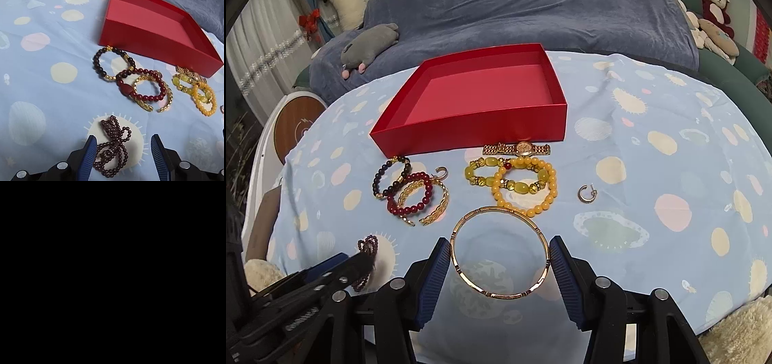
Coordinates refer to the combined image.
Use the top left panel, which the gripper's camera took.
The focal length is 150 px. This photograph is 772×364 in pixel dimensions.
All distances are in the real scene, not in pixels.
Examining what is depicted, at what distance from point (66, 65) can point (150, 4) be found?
1.073 feet

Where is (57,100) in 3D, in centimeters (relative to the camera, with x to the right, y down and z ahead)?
(-5.9, 1.0, 15.0)

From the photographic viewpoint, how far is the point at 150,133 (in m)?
0.157

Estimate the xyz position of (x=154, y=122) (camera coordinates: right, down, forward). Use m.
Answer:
(0.051, 0.038, 0.167)

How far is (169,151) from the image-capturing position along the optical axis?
3.37 inches

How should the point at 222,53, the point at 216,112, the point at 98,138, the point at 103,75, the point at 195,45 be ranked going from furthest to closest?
the point at 222,53
the point at 195,45
the point at 216,112
the point at 103,75
the point at 98,138

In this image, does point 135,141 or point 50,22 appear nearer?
point 135,141

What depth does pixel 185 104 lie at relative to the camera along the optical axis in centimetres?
19.7

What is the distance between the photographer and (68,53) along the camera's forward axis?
19.3 cm

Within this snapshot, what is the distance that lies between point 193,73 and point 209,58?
46 mm

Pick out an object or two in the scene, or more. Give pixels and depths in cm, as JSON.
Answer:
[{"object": "tabletop", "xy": [5, 79], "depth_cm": 14.4}]

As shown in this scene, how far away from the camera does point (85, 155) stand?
0.086 m

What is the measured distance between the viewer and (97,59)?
0.630ft

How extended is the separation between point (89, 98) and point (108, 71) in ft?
0.160

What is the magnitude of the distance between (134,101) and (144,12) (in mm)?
294

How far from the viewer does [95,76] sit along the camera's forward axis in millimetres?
182

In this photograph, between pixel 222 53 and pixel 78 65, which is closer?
pixel 78 65

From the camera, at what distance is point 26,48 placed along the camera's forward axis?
0.588 ft
